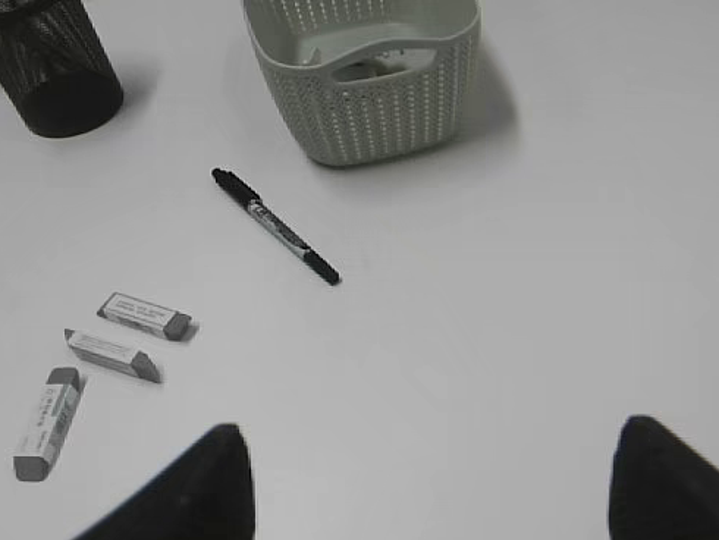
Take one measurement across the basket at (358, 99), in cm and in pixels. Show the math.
Real size ≈ 13.6 cm
Opposite edges: (267, 82), (470, 82)
Apparent size = 470 - 267 = 203 px
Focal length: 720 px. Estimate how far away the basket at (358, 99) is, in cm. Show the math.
Depth = focal length × real size / apparent size = 720 × 13.6 / 203 = 48.2 cm
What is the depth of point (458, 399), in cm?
39.5
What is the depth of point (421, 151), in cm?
52.5
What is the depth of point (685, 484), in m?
0.09
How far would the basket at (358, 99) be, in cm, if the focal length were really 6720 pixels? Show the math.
Depth = focal length × real size / apparent size = 6720 × 13.6 / 203 = 450.2 cm
